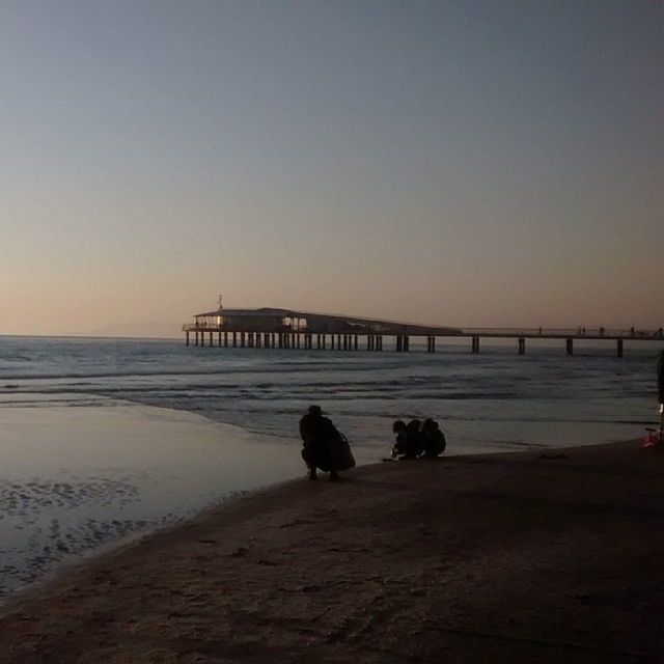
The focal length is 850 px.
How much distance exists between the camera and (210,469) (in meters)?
12.5

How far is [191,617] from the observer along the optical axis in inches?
201

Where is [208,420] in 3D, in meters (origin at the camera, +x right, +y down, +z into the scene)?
(-2.96, 2.11, 20.19)

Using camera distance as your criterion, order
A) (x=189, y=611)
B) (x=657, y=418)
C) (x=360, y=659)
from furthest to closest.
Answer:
1. (x=657, y=418)
2. (x=189, y=611)
3. (x=360, y=659)

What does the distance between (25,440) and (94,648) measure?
39.6ft

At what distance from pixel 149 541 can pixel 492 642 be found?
411 centimetres

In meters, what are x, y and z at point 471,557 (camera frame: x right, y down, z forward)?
(1.05, 1.70, 6.37)

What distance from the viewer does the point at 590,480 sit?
33.2 feet

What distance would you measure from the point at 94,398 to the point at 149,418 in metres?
7.85

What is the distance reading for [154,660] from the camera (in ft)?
14.5

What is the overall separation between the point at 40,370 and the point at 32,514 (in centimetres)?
4411

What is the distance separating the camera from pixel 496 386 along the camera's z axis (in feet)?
119

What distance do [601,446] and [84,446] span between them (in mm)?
8919

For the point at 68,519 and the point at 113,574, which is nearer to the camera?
the point at 113,574

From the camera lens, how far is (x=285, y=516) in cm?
858

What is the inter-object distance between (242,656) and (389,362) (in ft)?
222

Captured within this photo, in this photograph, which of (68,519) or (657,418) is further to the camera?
(657,418)

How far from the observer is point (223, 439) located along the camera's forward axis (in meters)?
16.3

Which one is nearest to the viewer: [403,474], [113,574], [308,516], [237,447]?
[113,574]

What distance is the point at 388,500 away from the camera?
916 centimetres

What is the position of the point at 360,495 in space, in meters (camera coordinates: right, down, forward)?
(0.33, 1.87, 9.66)

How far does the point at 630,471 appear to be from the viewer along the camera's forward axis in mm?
10852

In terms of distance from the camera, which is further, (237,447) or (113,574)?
(237,447)
